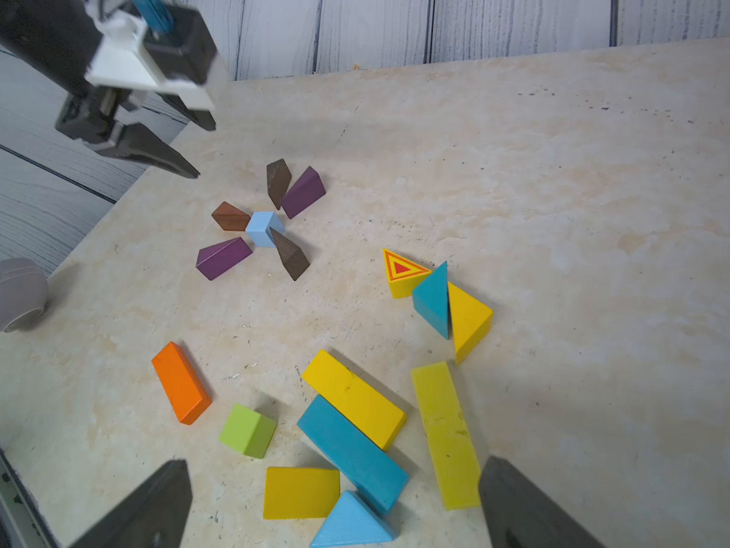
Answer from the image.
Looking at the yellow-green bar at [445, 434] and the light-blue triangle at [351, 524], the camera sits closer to the light-blue triangle.
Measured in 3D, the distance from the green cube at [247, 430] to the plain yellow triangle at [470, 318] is 18.8 centimeters.
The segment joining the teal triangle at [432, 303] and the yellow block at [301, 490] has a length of 16.0 centimeters.
